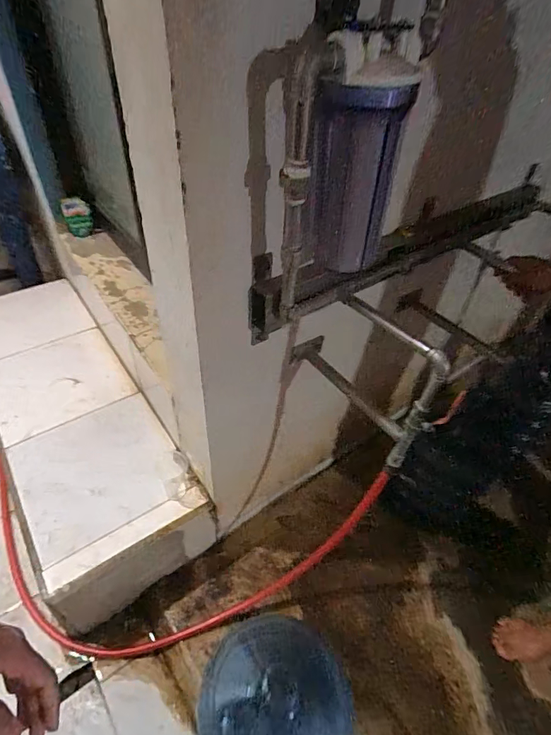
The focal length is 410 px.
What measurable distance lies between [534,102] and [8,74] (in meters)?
1.331

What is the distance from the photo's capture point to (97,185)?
1.246m

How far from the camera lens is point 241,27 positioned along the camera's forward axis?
289mm

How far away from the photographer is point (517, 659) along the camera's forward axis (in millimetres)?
1018

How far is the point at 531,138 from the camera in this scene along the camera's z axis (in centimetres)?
74.6

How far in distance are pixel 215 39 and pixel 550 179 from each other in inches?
31.54

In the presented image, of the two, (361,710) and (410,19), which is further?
(361,710)

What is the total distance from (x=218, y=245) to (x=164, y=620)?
920mm

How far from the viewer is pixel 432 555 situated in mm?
1158

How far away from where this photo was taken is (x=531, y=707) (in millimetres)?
958

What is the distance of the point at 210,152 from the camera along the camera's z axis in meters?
0.549

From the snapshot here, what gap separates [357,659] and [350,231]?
1023 mm

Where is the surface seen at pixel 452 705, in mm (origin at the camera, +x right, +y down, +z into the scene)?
(410, 783, 953)

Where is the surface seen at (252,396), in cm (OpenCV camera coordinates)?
(-5.5, 7.0, 98.4)

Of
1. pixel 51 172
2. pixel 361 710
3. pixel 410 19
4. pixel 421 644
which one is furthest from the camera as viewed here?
pixel 51 172

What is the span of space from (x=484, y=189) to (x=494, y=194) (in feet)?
0.183

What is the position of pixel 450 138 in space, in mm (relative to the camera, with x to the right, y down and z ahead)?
(289, -378, 682)

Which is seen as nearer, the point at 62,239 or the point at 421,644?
the point at 421,644

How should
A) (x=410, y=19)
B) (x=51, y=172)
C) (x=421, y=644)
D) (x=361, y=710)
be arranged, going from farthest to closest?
1. (x=51, y=172)
2. (x=421, y=644)
3. (x=361, y=710)
4. (x=410, y=19)

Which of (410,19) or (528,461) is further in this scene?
(528,461)

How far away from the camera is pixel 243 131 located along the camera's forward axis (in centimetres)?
49.3

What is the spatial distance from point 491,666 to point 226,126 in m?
1.289

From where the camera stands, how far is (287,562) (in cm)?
114.4
